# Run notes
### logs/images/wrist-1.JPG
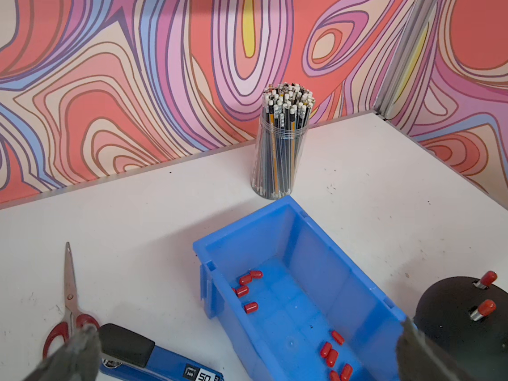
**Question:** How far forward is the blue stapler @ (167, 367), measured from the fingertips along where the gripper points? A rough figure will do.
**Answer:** 136 mm

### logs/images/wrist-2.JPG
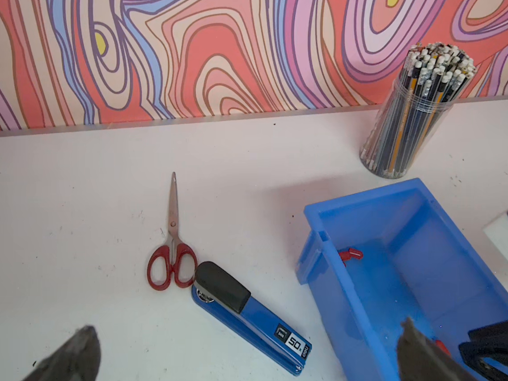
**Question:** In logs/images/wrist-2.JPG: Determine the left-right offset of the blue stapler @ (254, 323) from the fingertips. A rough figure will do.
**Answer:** Right 11 mm

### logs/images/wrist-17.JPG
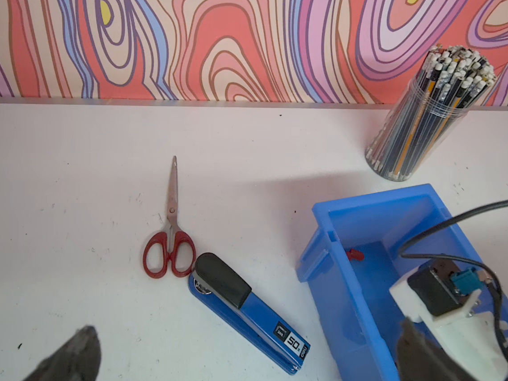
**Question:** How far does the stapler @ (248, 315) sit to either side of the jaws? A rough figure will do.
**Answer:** Right 5 mm

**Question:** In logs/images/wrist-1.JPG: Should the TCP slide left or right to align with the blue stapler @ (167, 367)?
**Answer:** Left

